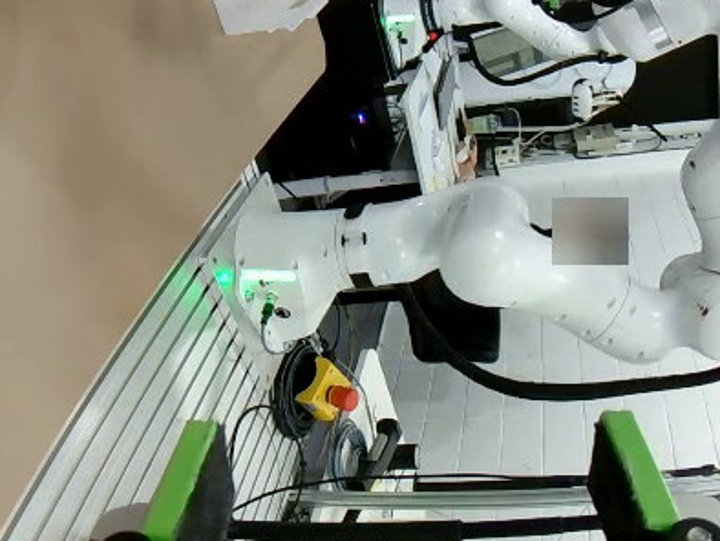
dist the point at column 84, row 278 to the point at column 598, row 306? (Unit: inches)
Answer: 23.8
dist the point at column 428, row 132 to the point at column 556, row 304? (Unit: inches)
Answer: 53.8
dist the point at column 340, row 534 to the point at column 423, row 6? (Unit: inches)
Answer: 61.3
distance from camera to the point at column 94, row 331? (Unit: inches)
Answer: 17.0
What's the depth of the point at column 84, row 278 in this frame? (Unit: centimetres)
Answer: 42.8
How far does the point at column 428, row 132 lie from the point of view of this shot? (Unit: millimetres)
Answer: 2070
